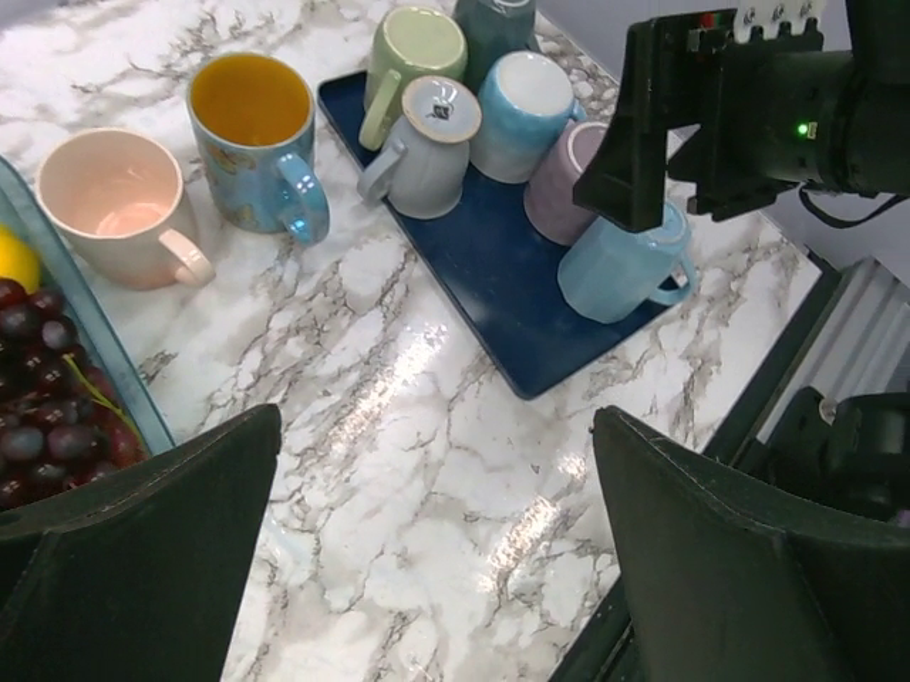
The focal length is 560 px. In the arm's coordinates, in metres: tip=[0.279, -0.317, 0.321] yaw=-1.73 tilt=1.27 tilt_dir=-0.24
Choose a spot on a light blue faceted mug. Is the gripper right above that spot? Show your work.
Light blue faceted mug: pixel (614, 270)
Going straight down, the gripper lands at: (354, 520)
Gap right in the image ≈ 0.195 m
Gap up in the image ≈ 0.194 m
Image right, in the arm's axes = (cos(yaw), sin(yaw)) = (cos(-1.73), sin(-1.73)) = (-0.159, -0.987)
Image up, in the arm's axes = (-sin(yaw), cos(yaw)) = (0.987, -0.159)
Move = gap right × image right + gap up × image up = 0.195 × (-0.159, -0.987) + 0.194 × (0.987, -0.159) = (0.160, -0.223) m
New position = tip + move = (0.279, -0.317) + (0.160, -0.223) = (0.439, -0.540) m
Distance to move = √(0.160² + (-0.223)²) = 0.274 m
Lined up (within 0.02 m)? 0.274 ≥ 0.02, so no
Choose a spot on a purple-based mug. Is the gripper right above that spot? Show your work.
Purple-based mug: pixel (550, 209)
Going straight down, the gripper lands at: (354, 520)
Gap right in the image ≈ 0.159 m
Gap up in the image ≈ 0.276 m
Image right, in the arm's axes = (cos(yaw), sin(yaw)) = (cos(-1.73), sin(-1.73)) = (-0.159, -0.987)
Image up, in the arm's axes = (-sin(yaw), cos(yaw)) = (0.987, -0.159)
Move = gap right × image right + gap up × image up = 0.159 × (-0.159, -0.987) + 0.276 × (0.987, -0.159) = (0.247, -0.201) m
New position = tip + move = (0.279, -0.317) + (0.247, -0.201) = (0.526, -0.518) m
Distance to move = √(0.247² + (-0.201)²) = 0.318 m
Lined up (within 0.02 m)? 0.318 ≥ 0.02, so no
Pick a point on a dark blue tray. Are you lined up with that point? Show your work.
Dark blue tray: pixel (491, 262)
Going straight down, the gripper lands at: (354, 520)
Gap right in the image ≈ 0.112 m
Gap up in the image ≈ 0.233 m
Image right, in the arm's axes = (cos(yaw), sin(yaw)) = (cos(-1.73), sin(-1.73)) = (-0.159, -0.987)
Image up, in the arm's axes = (-sin(yaw), cos(yaw)) = (0.987, -0.159)
Move = gap right × image right + gap up × image up = 0.112 × (-0.159, -0.987) + 0.233 × (0.987, -0.159) = (0.212, -0.148) m
New position = tip + move = (0.279, -0.317) + (0.212, -0.148) = (0.491, -0.465) m
Distance to move = √(0.212² + (-0.148)²) = 0.259 m
Lined up (within 0.02 m)? 0.259 ≥ 0.02, so no
